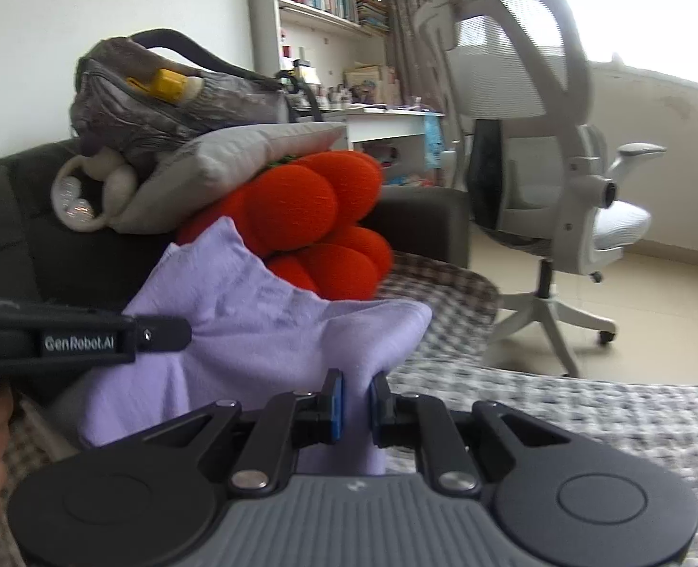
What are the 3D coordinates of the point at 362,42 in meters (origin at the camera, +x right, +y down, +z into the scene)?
(0.074, -1.451, 1.781)

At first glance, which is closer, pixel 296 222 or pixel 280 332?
pixel 280 332

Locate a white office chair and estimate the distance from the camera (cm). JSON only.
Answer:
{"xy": [542, 133], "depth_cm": 60.9}

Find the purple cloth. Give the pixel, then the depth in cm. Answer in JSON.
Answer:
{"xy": [266, 329], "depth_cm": 20.2}

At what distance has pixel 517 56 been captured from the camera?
54.7 centimetres

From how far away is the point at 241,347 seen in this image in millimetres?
180

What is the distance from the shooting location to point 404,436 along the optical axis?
0.299 ft

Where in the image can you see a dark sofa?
[27, 243]

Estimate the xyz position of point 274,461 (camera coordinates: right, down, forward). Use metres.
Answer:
(-0.014, 0.034, 0.061)

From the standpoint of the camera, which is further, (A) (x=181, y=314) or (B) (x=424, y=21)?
(B) (x=424, y=21)

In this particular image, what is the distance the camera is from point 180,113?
19.66 inches

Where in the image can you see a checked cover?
[566,419]

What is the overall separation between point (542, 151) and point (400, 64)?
1.504 metres

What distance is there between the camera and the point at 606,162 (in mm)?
565

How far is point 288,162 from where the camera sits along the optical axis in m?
0.574

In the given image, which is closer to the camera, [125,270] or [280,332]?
[280,332]

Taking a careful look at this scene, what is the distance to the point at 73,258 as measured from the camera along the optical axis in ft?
1.706

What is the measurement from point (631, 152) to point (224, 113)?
0.793m

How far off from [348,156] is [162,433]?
0.524 m

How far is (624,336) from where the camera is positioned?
98.0cm

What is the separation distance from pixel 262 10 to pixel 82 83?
0.981 meters
